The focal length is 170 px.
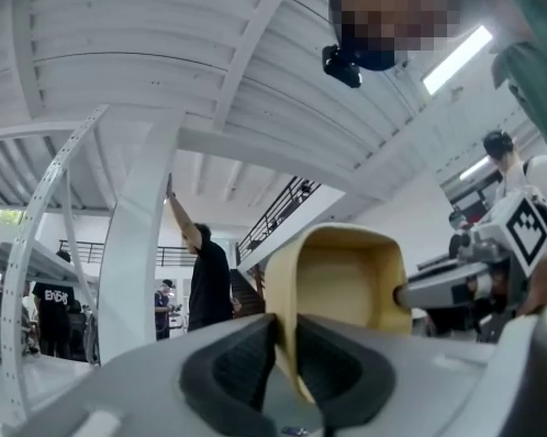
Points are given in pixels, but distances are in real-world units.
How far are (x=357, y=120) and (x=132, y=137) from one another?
2139mm

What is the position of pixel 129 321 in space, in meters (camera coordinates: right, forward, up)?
(-0.580, 0.456, -0.395)

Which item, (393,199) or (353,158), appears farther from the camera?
(393,199)

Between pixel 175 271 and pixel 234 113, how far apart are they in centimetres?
513.2

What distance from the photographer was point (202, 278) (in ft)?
3.459

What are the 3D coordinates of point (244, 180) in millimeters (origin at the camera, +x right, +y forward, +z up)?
(-1005, 5682, 1328)

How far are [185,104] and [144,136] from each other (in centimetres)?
43.3

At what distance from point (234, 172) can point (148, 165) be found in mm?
4576

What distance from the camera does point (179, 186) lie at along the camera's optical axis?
5.279m

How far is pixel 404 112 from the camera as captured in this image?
143.7cm

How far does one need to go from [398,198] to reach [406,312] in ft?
10.567

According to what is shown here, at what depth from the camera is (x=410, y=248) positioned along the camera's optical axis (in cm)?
230.3

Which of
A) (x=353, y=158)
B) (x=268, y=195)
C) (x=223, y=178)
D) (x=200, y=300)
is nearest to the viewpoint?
(x=200, y=300)

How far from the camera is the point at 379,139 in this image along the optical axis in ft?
5.843

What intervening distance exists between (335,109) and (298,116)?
378 mm

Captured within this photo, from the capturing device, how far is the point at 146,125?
1.053m

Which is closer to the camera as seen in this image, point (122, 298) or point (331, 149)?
point (122, 298)

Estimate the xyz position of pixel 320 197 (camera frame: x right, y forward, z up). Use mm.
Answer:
(812, 2839, 381)

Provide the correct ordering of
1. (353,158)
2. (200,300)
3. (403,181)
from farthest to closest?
(403,181) > (353,158) > (200,300)

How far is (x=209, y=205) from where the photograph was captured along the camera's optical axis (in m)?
6.264

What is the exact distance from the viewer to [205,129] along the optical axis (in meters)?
1.264

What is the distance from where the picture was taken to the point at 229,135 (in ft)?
4.410

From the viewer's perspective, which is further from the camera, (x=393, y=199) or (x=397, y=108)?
(x=393, y=199)
